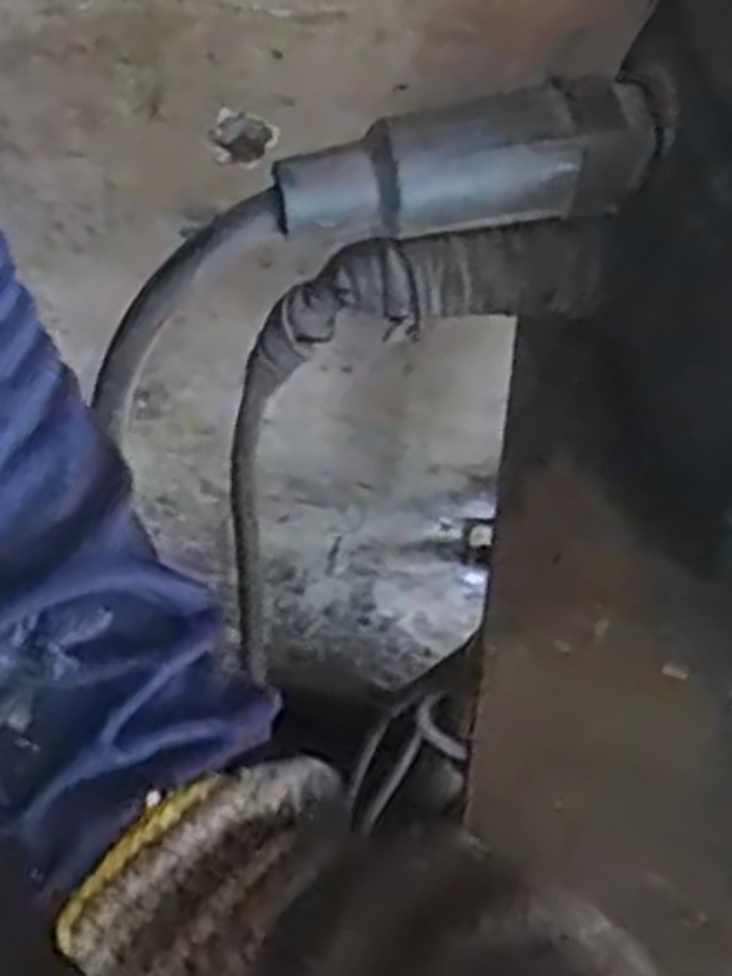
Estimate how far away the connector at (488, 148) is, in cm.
35.7
